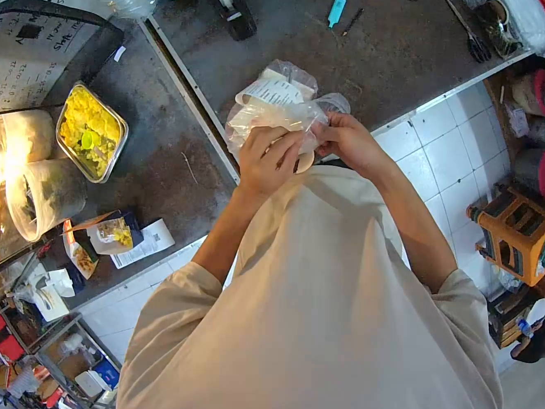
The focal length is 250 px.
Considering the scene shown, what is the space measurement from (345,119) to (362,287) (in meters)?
0.22

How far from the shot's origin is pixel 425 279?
1.067 feet

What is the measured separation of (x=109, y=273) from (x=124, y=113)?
1.813 feet

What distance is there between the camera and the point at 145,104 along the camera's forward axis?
56.0 centimetres

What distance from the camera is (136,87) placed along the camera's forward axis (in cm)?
54.8

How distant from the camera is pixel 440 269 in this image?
31.5cm

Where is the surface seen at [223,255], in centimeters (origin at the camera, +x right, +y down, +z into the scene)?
(-8.0, 8.3, 40.5)

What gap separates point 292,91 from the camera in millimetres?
416

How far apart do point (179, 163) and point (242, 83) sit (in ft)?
0.82

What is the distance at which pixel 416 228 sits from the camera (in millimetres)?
330

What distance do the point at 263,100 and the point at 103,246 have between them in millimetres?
652

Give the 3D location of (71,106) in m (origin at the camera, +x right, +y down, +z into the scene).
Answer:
(-0.575, -0.291, 0.523)

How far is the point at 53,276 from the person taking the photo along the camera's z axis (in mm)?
762

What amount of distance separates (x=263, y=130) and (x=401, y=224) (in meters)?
0.24

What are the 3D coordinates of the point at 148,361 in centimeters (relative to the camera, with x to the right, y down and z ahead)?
(-13.6, 17.6, 22.0)

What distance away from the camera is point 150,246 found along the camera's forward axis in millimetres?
670

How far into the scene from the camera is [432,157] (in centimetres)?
125.0
